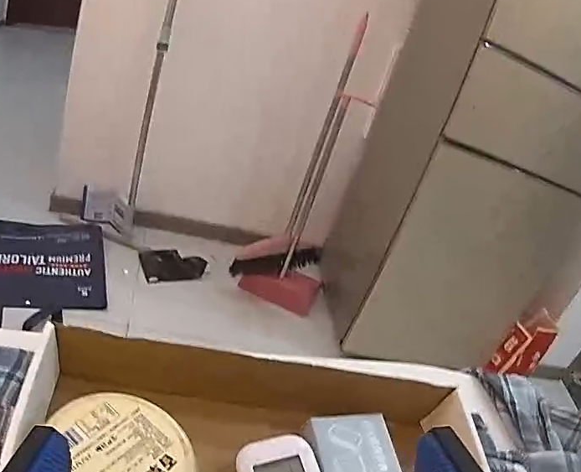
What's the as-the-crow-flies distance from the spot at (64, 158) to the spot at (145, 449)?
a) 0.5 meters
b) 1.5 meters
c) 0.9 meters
b

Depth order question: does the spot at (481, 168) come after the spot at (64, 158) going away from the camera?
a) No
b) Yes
a

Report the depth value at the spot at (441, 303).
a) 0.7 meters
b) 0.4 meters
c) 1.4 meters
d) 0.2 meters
c

